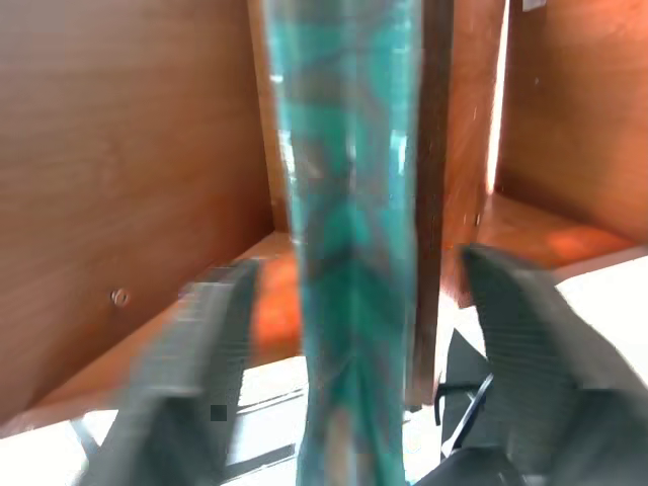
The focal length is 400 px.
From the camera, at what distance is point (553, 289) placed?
77 millimetres

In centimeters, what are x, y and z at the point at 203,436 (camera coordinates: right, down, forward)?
(-2.0, 3.2, 6.7)

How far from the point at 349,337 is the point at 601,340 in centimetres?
5.9

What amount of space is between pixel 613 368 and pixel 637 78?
25.1 cm

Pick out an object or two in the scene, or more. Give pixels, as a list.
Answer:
- wooden bookshelf (122, 152)
- book (349, 201)

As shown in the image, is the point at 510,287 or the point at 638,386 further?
the point at 510,287

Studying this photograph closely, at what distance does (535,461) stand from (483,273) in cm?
4.0

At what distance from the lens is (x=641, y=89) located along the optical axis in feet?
0.763

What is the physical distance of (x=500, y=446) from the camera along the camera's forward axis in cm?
10.5

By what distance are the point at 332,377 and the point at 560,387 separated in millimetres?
57

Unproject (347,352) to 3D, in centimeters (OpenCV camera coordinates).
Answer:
(0.7, 3.0, 11.0)

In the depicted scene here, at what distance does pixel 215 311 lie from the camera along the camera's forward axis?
0.076 meters

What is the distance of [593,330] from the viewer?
6.8cm

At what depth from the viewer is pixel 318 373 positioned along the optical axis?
4.13 inches

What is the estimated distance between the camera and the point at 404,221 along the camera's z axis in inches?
3.56

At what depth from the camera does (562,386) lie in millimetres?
66

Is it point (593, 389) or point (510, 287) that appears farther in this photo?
point (510, 287)
